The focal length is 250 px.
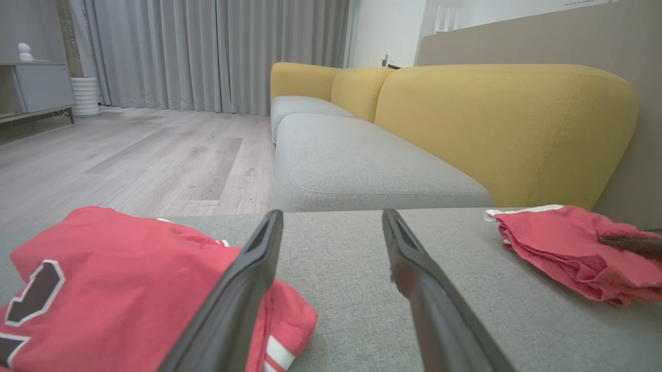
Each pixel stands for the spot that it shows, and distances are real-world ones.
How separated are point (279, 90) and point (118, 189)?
1.890m

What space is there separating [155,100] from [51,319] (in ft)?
12.287

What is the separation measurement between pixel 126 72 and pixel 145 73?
0.664 feet

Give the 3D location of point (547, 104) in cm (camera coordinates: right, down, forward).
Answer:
(53.7, -23.0, 60.6)

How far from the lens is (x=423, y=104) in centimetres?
110.0

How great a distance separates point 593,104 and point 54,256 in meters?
0.944

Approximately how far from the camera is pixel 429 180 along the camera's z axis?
0.641 meters

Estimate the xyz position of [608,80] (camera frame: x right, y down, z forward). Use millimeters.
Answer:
(668, -282, 567)

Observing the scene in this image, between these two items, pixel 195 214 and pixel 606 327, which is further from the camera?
pixel 195 214

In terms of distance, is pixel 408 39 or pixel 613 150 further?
pixel 408 39

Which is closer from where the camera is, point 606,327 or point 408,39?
point 606,327

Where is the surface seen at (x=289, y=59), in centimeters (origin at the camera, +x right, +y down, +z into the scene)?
(-53.0, -175.9, 320.3)

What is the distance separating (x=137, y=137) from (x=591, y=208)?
2590 mm

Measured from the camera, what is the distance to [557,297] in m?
0.247

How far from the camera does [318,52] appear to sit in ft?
10.679

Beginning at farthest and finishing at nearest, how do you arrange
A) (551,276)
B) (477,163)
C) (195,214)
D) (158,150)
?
(158,150)
(195,214)
(477,163)
(551,276)

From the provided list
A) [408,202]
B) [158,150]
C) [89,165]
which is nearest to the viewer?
[408,202]

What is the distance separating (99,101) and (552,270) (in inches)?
164.73

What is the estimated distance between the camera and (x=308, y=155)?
28.09 inches

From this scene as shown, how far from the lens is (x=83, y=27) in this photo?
2540mm

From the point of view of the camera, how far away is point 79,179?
3.903ft

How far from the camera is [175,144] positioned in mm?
1837

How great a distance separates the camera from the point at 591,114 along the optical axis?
1.869 feet
